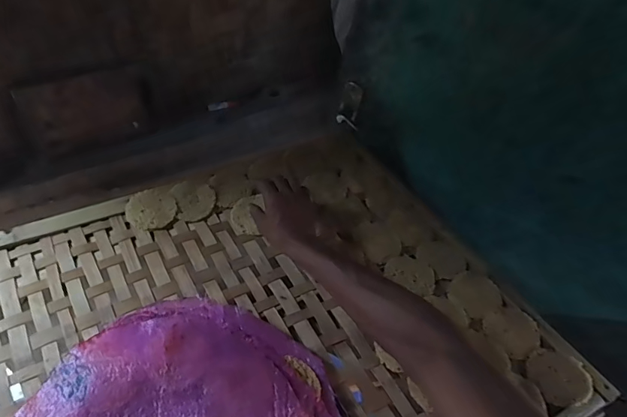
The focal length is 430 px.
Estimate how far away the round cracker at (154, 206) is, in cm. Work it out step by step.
Opposite edges: (124, 208), (177, 208)
Physical size ≈ 8.8 cm
Size in the image = 177 - 124 = 53 px
Depth = focal length × physical size / size in the image = 430 × 8.8 / 53 = 71.4 cm
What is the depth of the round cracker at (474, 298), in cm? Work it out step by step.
Opposite edges: (456, 275), (494, 311)
Physical size ≈ 8.1 cm
Size in the image = √((494 - 456)² + (311 - 275)²) = 52 px
Depth = focal length × physical size / size in the image = 430 × 8.1 / 52 = 67.0 cm
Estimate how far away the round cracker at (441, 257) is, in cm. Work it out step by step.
Opposite edges: (418, 245), (452, 279)
Physical size ≈ 7.8 cm
Size in the image = √((452 - 418)² + (279 - 245)²) = 48 px
Depth = focal length × physical size / size in the image = 430 × 7.8 / 48 = 69.9 cm
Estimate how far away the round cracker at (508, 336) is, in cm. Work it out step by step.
Opposite edges: (488, 313), (530, 354)
Physical size ≈ 8.5 cm
Size in the image = √((530 - 488)² + (354 - 313)²) = 59 px
Depth = focal length × physical size / size in the image = 430 × 8.5 / 59 = 61.9 cm
